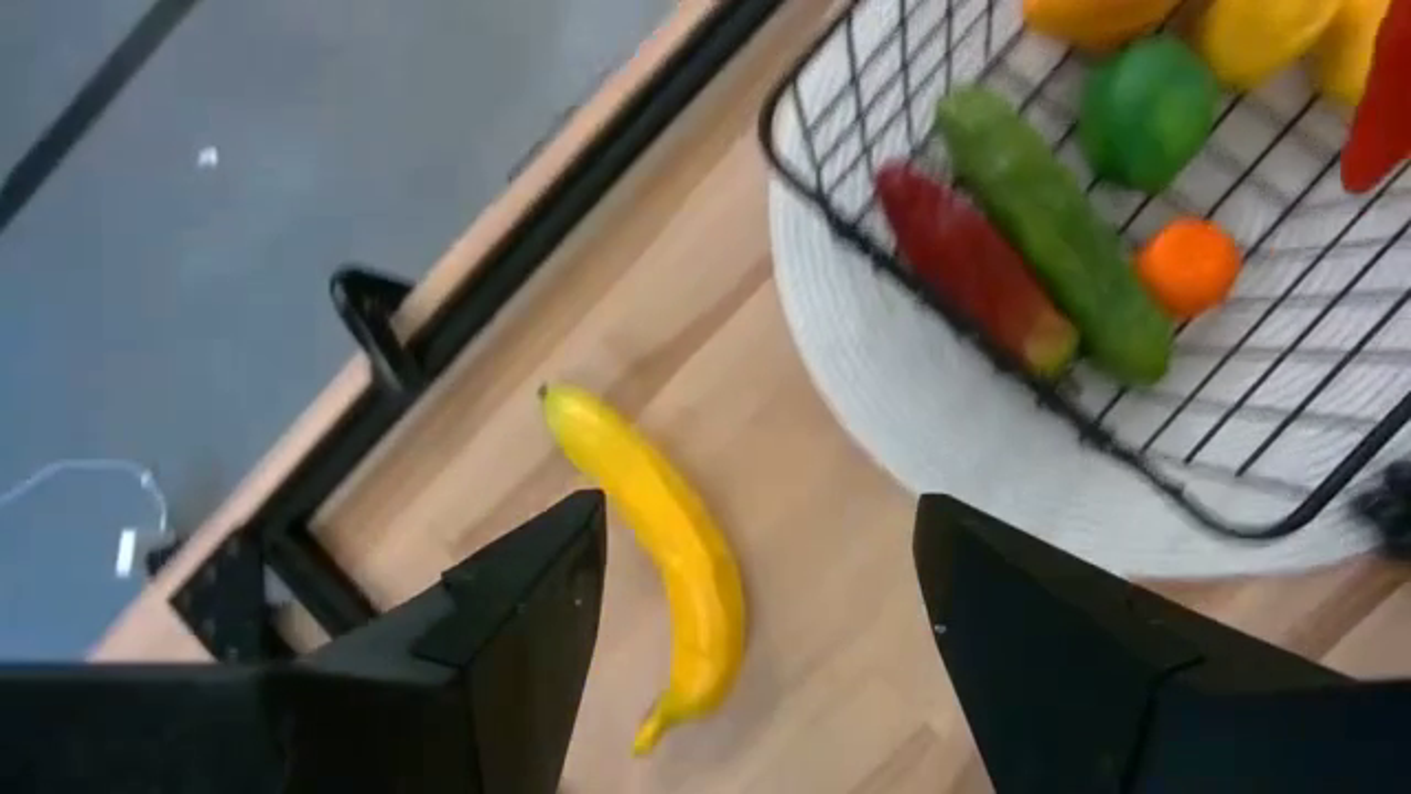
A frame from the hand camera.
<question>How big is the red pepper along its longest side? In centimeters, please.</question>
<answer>12.5 centimetres.</answer>
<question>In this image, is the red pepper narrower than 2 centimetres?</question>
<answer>No.</answer>
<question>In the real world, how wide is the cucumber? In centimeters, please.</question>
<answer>3.5 centimetres.</answer>
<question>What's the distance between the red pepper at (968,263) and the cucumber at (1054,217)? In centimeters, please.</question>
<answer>4.1 centimetres.</answer>
